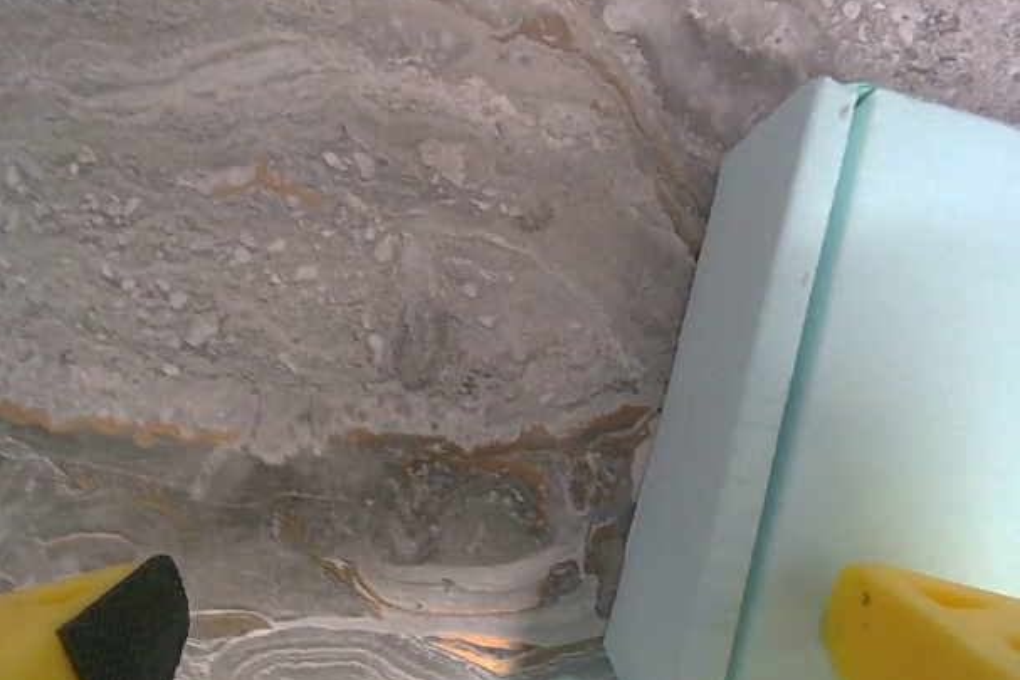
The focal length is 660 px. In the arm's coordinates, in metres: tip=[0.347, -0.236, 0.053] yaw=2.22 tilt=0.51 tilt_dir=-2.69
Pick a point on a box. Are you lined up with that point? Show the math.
Box: at (886, 338)
Spot straight below the gripper: (479, 544)
Gap right in the picture ≈ 0.057 m
Gap up in the picture ≈ 0.037 m
Picture right, in the arm's axes = (cos(yaw), sin(yaw)) = (cos(2.22), sin(2.22)) = (-0.605, 0.797)
Picture up, in the arm's axes = (-sin(yaw), cos(yaw)) = (-0.797, -0.605)
Move = gap right · picture right + gap up · picture up = 0.057 · (-0.605, 0.797) + 0.037 · (-0.797, -0.605) = (-0.064, 0.023) m
New position = tip + move = (0.347, -0.236) + (-0.064, 0.023) = (0.283, -0.213) m
Length of the move = √((-0.064)² + 0.023²) = 0.068 m
Lined up (within 0.02 m)? 0.068 ≥ 0.02, so no
